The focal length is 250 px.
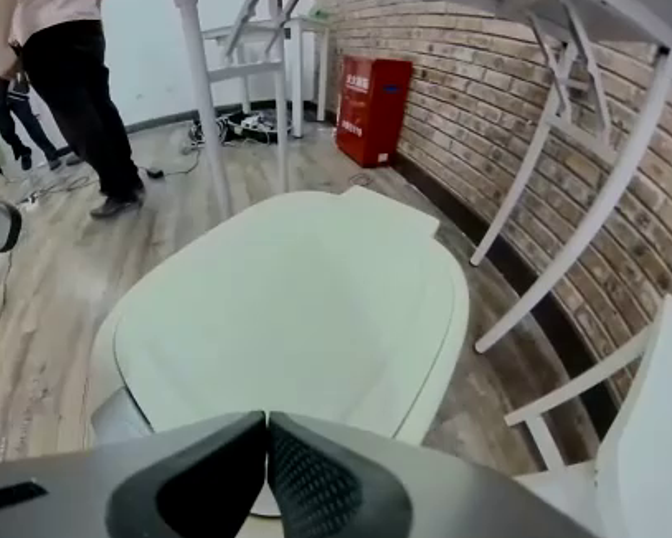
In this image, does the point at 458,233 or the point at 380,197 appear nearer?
the point at 380,197

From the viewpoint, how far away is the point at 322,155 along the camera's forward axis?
1.37 metres

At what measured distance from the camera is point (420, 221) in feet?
0.83

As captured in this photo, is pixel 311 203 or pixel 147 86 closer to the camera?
pixel 311 203

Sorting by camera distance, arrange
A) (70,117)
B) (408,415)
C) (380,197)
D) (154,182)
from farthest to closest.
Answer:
(154,182) > (70,117) > (380,197) > (408,415)

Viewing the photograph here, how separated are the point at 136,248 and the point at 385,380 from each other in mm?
936

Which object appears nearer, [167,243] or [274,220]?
[274,220]

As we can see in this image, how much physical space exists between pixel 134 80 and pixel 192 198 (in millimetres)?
1792

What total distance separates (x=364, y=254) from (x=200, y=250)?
13.4 cm

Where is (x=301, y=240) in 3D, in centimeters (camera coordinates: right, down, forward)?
(-2.9, -2.5, 20.7)

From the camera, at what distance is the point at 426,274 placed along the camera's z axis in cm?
19.8

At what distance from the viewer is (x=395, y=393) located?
14.2 cm

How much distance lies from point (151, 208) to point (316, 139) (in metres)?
1.14

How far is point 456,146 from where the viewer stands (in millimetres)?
943

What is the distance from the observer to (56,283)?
528 millimetres

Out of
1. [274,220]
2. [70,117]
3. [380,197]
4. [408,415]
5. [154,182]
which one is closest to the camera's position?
[408,415]

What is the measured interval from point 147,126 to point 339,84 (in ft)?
5.74

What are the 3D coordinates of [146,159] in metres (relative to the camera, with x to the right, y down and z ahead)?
(-1.200, -0.771, 1.259)

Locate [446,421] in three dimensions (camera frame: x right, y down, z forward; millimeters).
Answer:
(257, 322, 483)

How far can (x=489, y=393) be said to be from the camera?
541mm

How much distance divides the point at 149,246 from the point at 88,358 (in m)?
0.45

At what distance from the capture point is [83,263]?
2.008 ft

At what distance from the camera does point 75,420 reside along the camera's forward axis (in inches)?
11.68
